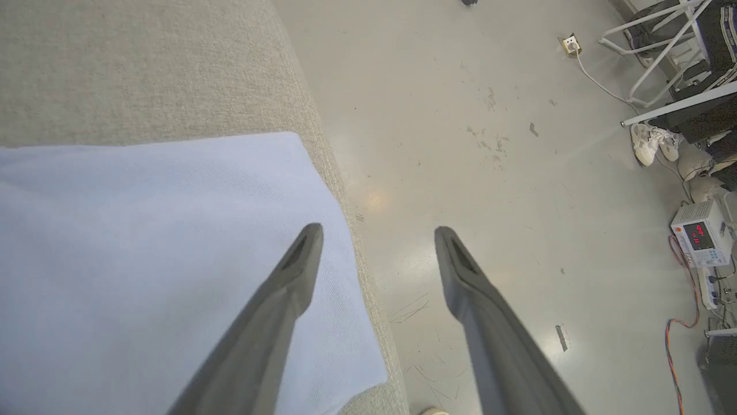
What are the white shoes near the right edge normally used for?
Wearing on the feet
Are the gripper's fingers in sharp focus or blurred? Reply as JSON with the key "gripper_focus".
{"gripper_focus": "blurred"}
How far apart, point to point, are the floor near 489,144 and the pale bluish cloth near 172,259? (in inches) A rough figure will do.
33
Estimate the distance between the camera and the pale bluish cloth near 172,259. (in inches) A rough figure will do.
6
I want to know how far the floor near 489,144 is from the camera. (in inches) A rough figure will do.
32
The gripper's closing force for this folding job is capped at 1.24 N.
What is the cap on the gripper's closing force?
1.24 N
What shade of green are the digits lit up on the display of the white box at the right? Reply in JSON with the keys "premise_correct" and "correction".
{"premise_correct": false, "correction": "The lit digits are red, not green."}
